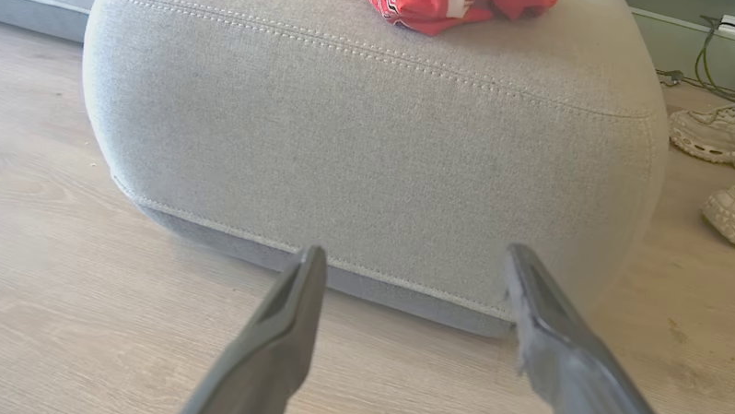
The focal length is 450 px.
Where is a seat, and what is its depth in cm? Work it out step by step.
Position in the image: (358, 134)
Edge pixels: (82, 66), (665, 154)
Span in pixels = √((665 - 82)² + (154 - 66)²) = 590 px
Real span ≈ 53.0 cm
Distance from the camera = focal length × real span / span in pixels = 450 × 53.0 / 590 = 40.4 cm
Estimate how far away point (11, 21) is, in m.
0.895
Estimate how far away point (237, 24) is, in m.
0.373
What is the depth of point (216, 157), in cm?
42.7
